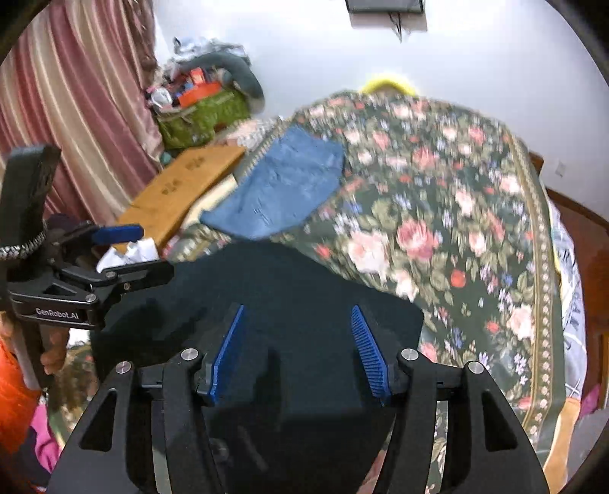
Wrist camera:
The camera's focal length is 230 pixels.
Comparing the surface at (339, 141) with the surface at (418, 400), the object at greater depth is the surface at (339, 141).
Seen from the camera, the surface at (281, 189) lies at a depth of 495 mm.
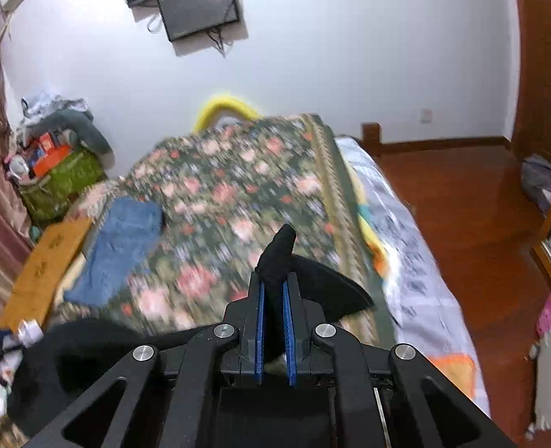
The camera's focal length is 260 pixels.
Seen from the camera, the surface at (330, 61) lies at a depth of 1190 mm.
